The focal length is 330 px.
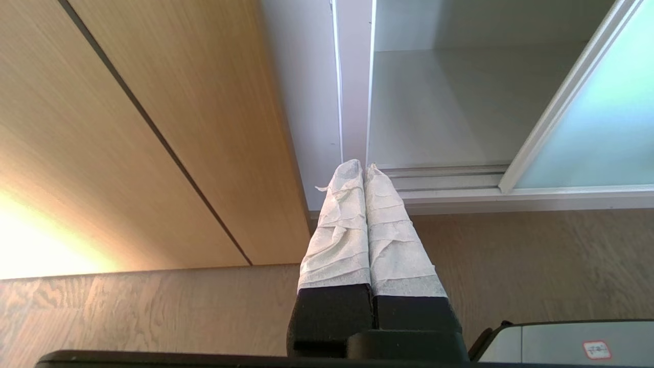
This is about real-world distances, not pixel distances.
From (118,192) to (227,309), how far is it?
0.405 meters

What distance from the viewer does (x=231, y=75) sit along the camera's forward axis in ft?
1.119

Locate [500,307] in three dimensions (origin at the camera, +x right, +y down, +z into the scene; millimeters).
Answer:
(396, 270, 755)

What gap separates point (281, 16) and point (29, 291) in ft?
3.133

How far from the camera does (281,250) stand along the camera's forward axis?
2.420 feet

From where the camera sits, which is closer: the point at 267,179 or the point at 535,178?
the point at 267,179

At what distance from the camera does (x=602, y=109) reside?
0.603 m

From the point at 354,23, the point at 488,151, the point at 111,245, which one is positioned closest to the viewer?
the point at 354,23

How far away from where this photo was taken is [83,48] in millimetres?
306

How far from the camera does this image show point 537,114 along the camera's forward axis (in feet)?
3.143

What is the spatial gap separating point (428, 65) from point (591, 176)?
0.596m

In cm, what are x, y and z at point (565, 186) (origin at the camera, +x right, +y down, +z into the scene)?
(59.1, -0.8, 81.6)

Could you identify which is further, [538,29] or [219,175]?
[538,29]

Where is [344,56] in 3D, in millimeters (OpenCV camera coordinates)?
(25, -192, 477)

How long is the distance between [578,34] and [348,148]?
3.414 feet

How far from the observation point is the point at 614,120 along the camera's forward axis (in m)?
0.625

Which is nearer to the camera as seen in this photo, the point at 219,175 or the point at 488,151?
the point at 219,175

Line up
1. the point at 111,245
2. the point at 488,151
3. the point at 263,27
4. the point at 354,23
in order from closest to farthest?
1. the point at 263,27
2. the point at 354,23
3. the point at 111,245
4. the point at 488,151

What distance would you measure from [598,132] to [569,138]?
0.163 feet

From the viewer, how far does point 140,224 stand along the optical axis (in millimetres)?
599

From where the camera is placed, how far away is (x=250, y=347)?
0.740 metres

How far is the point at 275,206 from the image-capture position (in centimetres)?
57.5

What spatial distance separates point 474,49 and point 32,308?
1522 millimetres
